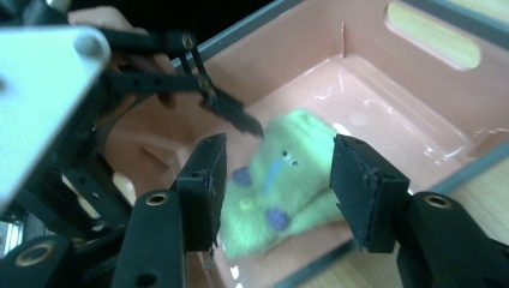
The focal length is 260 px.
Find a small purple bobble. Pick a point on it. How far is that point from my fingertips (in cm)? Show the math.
Where the fingertips would meet: at (274, 163), depth ~ 11.2 cm
Small purple bobble: at (277, 219), depth ~ 17.7 cm
Ahead = object depth - fingertip depth = 17.7 - 11.2 = 6.5 cm
Right of the fingertips ~ 0.8 cm
Down from the fingertips ~ 4.2 cm
Straight-line distance = sqrt(ahead**2 + right**2 + down**2) = sqrt(6.5**2 + 0.8**2 + 4.2**2) = 7.8 cm
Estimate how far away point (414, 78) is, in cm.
21.9
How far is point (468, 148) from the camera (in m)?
0.196
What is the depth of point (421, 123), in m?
0.217
